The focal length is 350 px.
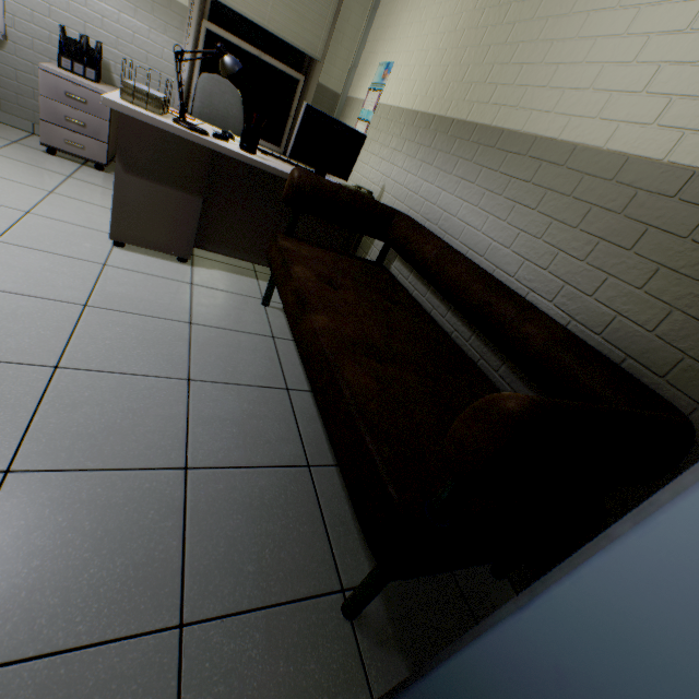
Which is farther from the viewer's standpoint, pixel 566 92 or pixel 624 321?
pixel 566 92

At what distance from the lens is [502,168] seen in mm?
1872

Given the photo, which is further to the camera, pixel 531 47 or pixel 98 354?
pixel 531 47

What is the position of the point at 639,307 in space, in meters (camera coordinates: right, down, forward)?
(1.04, -0.15, 1.25)

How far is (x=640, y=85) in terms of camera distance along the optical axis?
4.44 ft

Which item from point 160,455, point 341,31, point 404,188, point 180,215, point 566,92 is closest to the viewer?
point 160,455

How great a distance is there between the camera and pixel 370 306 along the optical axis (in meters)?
1.89

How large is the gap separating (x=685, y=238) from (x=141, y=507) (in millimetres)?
2004

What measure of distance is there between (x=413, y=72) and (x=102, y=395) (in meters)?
3.15

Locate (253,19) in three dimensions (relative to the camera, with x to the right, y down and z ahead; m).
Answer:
(-0.95, -3.28, 3.47)

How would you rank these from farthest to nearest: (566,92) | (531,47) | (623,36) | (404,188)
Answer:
1. (404,188)
2. (531,47)
3. (566,92)
4. (623,36)

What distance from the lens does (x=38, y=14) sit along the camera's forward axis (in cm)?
308

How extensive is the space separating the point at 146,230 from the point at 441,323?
206 cm

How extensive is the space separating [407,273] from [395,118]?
4.82 ft

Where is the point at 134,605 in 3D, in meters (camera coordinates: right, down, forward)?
(-0.57, 0.69, 0.94)

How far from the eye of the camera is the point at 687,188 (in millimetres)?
1182

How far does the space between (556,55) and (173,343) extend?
2386 millimetres

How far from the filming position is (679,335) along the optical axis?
1143 millimetres

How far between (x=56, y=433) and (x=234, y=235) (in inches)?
71.3

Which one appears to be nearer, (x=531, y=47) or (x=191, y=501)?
(x=191, y=501)

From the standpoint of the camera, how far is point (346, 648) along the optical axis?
1.06 meters

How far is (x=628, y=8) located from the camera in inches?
56.4

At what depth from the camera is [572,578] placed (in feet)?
1.72
